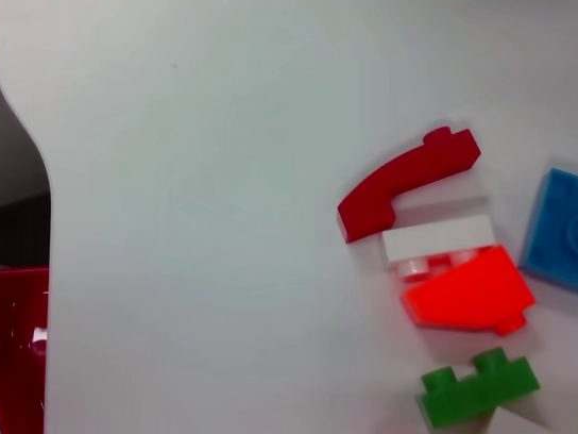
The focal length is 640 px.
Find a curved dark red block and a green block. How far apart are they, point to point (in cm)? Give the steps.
Curved dark red block: at (406, 182), depth ~ 19.9 cm
Green block: at (479, 387), depth ~ 18.0 cm
Gap across the image ~ 5.9 cm
Depth gap = 19.9 - 18.0 = 1.9 cm
Straight-line distance = sqrt(gap across the image**2 + depth gap**2) = sqrt(5.9**2 + 1.9**2) = 6.2 cm
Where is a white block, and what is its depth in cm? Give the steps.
Position in the image: (438, 240)
Opposite edges: (386, 256), (494, 236)
Apparent size = sqrt((494 - 386)**2 + (256 - 236)**2) = 110 px
Actual size ~ 3.2 cm
Distance from the camera = focal length * actual size / apparent size = 640 * 3.2 / 110 = 18.6 cm
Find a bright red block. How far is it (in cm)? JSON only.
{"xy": [469, 290], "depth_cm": 18.7}
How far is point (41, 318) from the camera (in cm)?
72.1
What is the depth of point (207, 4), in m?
0.24
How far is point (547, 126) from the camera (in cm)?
21.2
